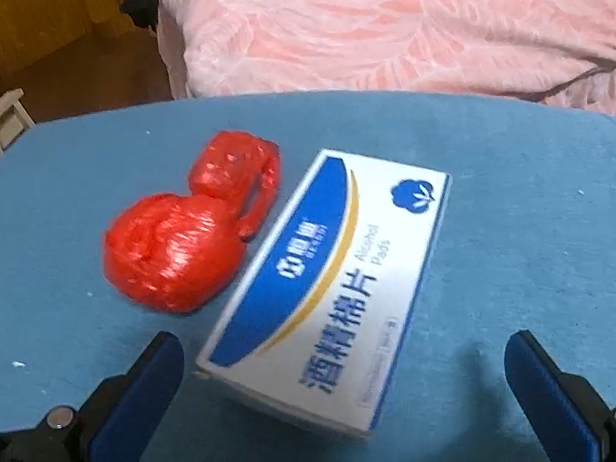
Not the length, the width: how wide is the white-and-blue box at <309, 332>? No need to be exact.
~5 cm
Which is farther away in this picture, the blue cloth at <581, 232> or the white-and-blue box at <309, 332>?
the blue cloth
